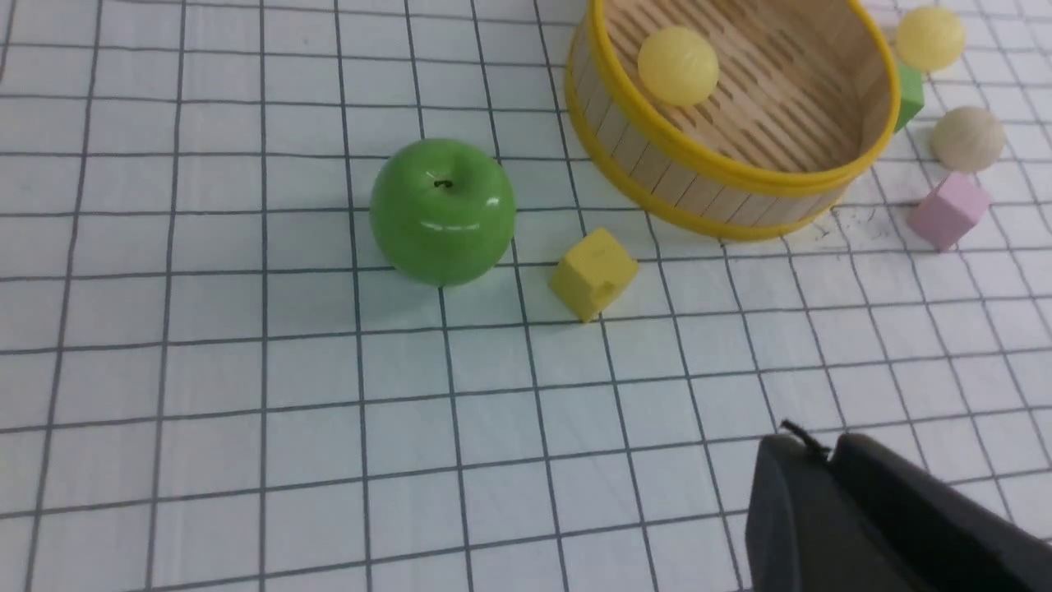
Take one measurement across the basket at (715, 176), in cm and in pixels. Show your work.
Physical span ≈ 21.6 cm
Edge pixels: (571, 120), (897, 120)
Apparent span = 897 - 571 = 326 px
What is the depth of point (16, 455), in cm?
34.4
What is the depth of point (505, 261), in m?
0.462
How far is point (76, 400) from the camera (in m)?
0.361
